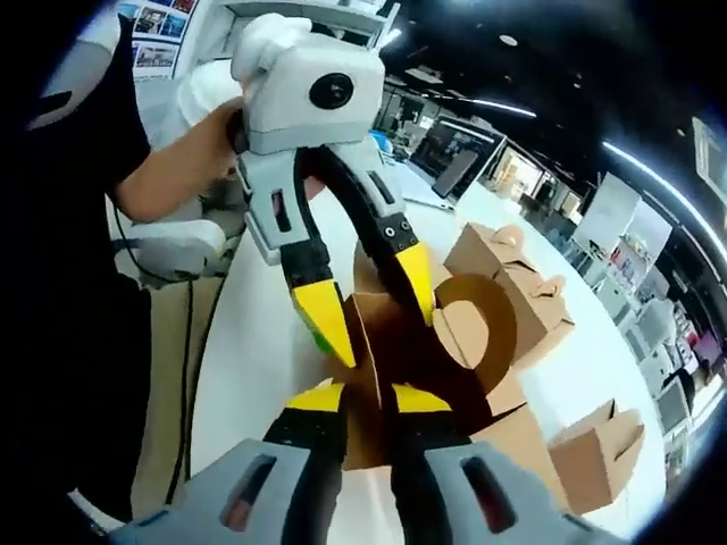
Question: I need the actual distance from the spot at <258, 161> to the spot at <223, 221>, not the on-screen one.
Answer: 0.666m

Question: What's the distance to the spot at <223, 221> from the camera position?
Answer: 0.643m

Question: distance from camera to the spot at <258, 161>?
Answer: 0.114m

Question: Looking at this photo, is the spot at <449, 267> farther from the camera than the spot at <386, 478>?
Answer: yep

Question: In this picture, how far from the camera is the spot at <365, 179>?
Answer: 0.138m

